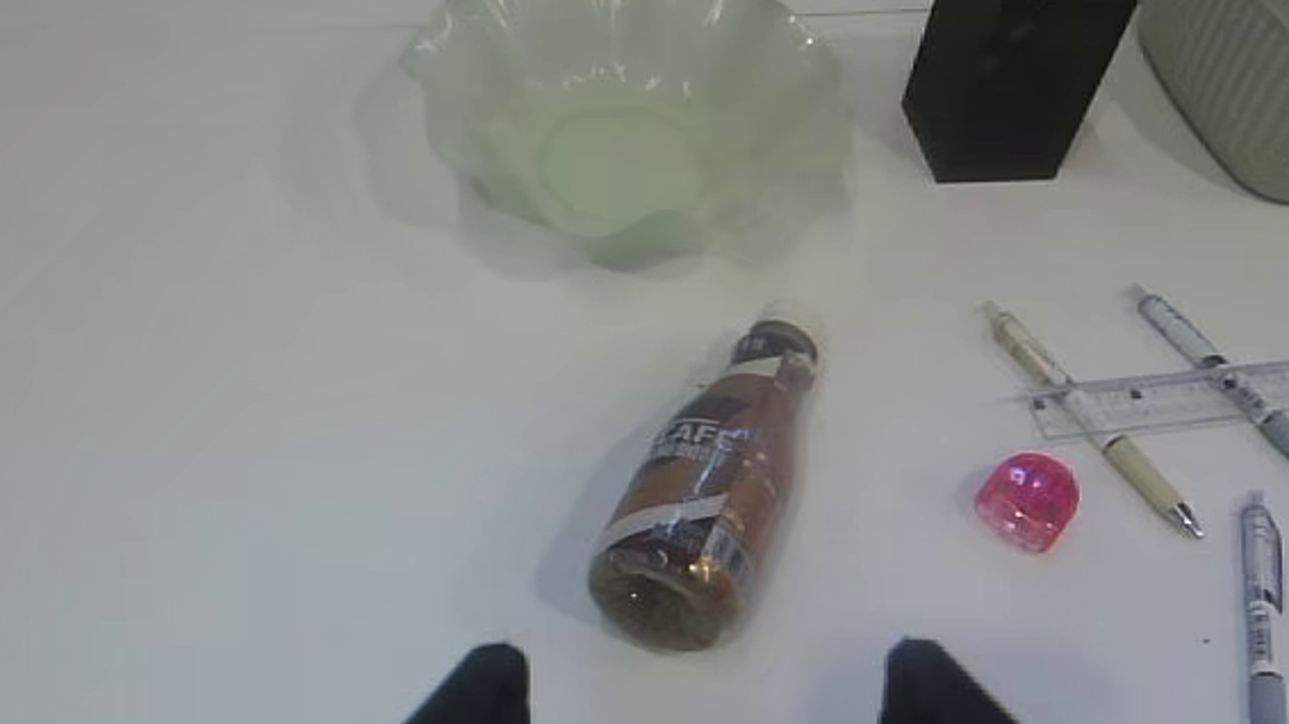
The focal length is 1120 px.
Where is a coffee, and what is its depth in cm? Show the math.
Location: (704, 490)
Endpoints: (649, 452), (785, 516)
Apparent span = √((785 - 649)² + (516 - 452)²) = 150 px
Real span ≈ 5.7 cm
Depth = focal length · real span / apparent span = 1120 · 5.7 / 150 = 42.6 cm
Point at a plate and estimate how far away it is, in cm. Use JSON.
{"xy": [616, 92], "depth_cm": 62.0}
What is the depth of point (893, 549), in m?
0.47
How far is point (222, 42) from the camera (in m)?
0.61
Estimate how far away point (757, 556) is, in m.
0.41
